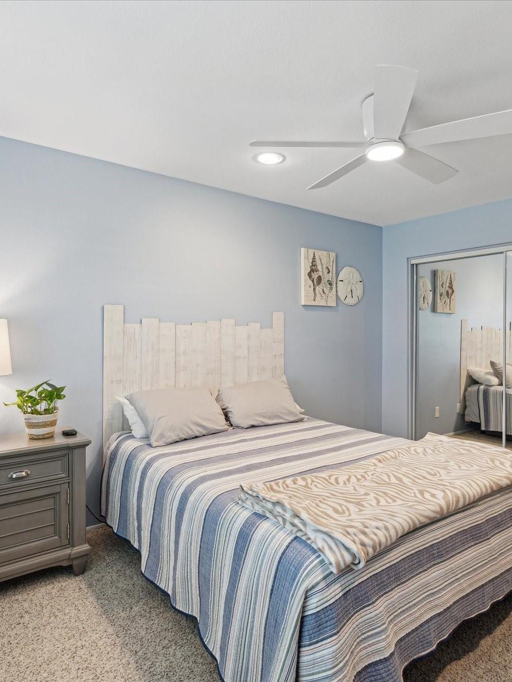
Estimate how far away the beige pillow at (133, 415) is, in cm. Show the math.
Opposite edges: (124, 396), (142, 438)
Real size ≈ 29.6 cm
Size in the image = √((142 - 124)² + (438 - 396)²) = 46 px
Focal length ≈ 440 px
Depth = focal length × real size / size in the image = 440 × 29.6 / 46 = 283.1 cm
